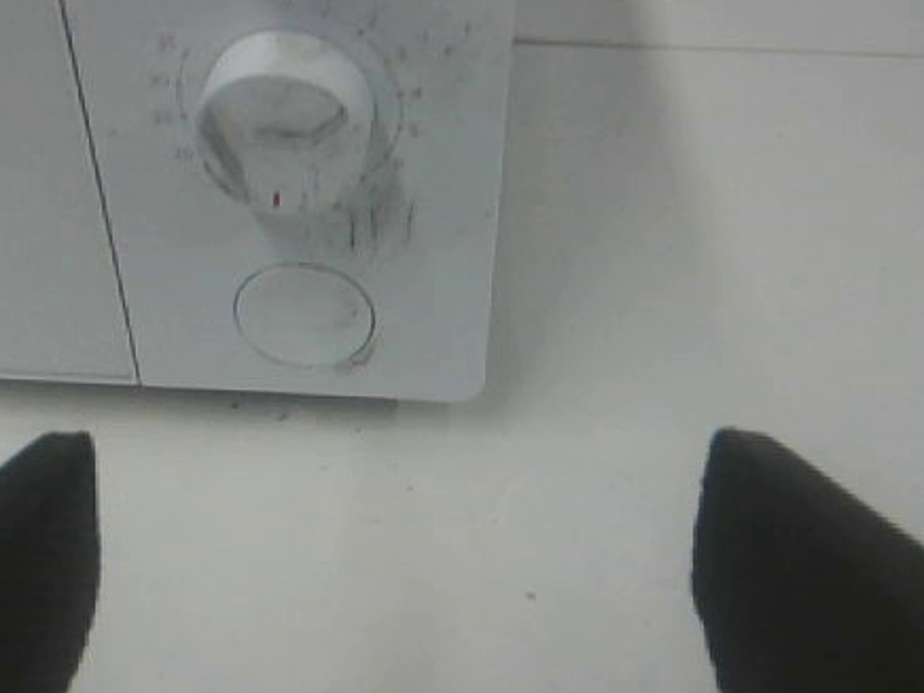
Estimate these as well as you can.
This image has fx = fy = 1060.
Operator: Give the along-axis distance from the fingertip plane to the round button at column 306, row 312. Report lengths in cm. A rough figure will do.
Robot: 14
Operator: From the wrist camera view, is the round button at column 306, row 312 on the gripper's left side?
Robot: Yes
